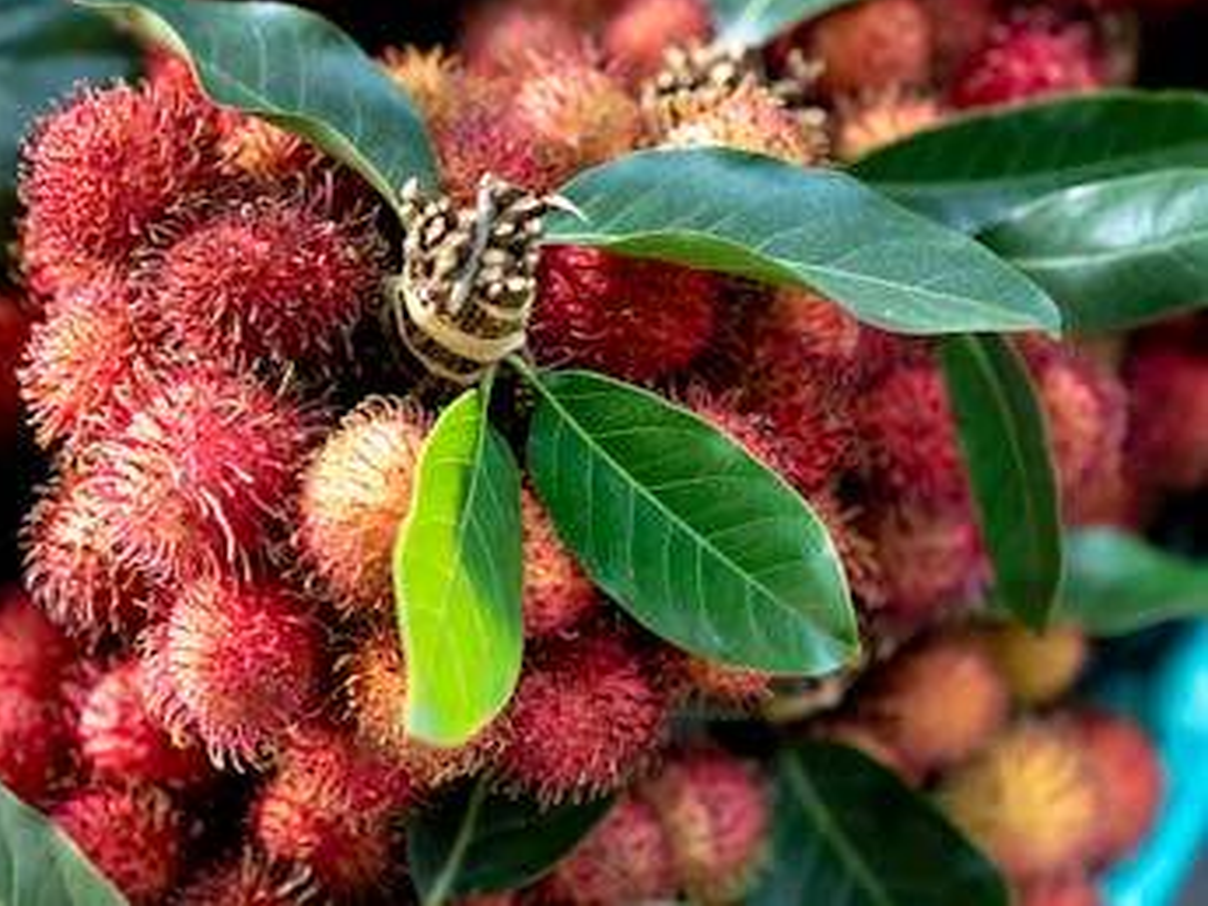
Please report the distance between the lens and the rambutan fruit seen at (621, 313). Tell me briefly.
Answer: 74.5 centimetres or so.
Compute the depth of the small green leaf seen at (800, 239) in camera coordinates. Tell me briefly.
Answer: 71.8 centimetres.
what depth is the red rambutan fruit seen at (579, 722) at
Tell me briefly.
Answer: Depth: 72.2 centimetres.
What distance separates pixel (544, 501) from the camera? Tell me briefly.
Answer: Looks like 72.0 centimetres.
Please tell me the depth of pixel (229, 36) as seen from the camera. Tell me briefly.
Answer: 75.1 centimetres from the camera.
